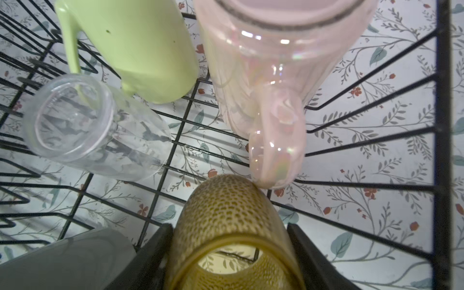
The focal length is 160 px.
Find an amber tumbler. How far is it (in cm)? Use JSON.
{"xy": [229, 215], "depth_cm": 7.0}
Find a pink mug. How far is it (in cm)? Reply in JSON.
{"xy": [255, 63], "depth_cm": 7.1}
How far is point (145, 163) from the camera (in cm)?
15.4
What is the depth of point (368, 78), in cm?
20.9
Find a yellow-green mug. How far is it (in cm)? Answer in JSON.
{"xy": [137, 32], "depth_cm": 11.8}
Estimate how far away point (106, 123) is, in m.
0.11
